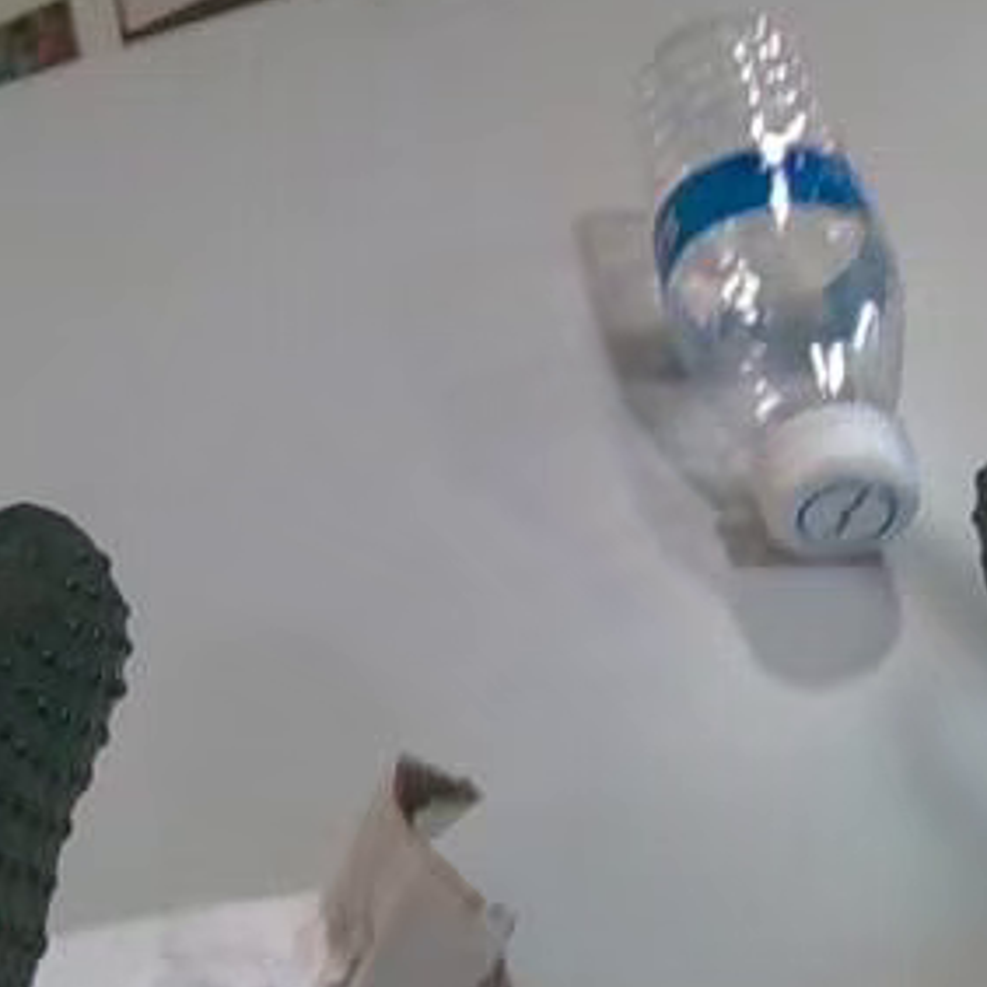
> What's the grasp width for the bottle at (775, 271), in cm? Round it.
Approximately 5 cm.
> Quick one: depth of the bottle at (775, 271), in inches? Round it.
12 in, roughly.
